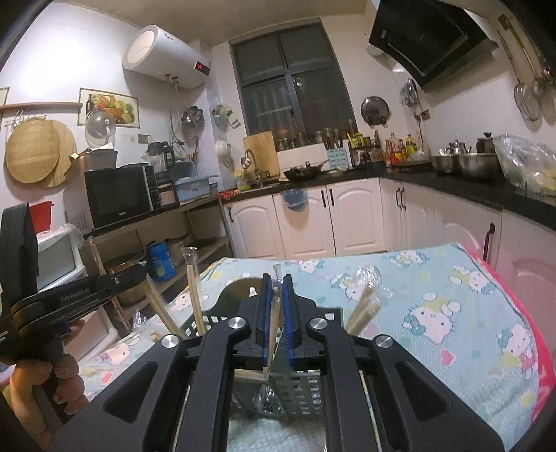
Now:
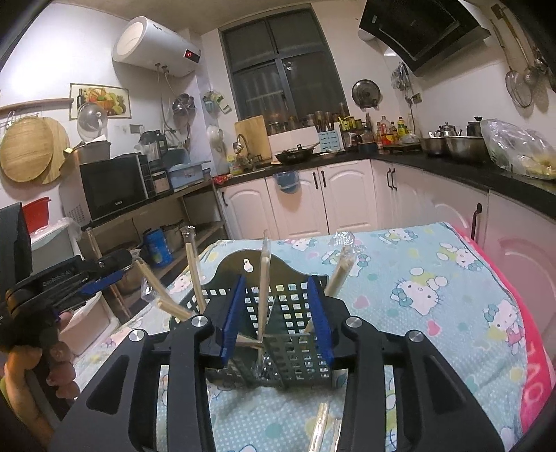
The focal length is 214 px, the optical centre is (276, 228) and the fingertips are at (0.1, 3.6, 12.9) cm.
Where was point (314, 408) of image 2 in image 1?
[319, 443]
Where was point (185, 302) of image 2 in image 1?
[185, 328]
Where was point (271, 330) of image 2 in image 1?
[278, 369]
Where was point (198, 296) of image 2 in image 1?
[198, 322]
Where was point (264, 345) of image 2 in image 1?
[269, 382]
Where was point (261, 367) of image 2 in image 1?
[264, 400]
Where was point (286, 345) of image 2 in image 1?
[294, 383]
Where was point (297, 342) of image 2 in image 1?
[306, 381]
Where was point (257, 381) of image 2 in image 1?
[259, 413]
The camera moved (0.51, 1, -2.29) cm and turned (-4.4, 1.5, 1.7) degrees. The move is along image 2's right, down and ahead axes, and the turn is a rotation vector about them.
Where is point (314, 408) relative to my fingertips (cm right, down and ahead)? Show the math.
Match in image 1: (319, 443)
Lens distortion: too large to triangulate
Depth by eye ≈ 17.2 cm
Right of the camera ≈ 4.2 cm
Down from the camera ≈ 19.9 cm
From the fingertips = (right, down, depth) - fingertips = (4.2, 19.9, 17.2) - (0.1, 3.6, 12.9) = (4.1, 16.3, 4.3) cm
Between the fingers? no
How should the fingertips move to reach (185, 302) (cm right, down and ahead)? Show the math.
Match in image 1: (185, 328)
Lens distortion: too large to triangulate
Depth by eye ≈ 23.9 cm
Right of the camera ≈ -11.3 cm
Down from the camera ≈ 9.2 cm
From the fingertips = (right, down, depth) - fingertips = (-11.3, 9.2, 23.9) - (0.1, 3.6, 12.9) = (-11.4, 5.6, 11.0) cm
Between the fingers? no
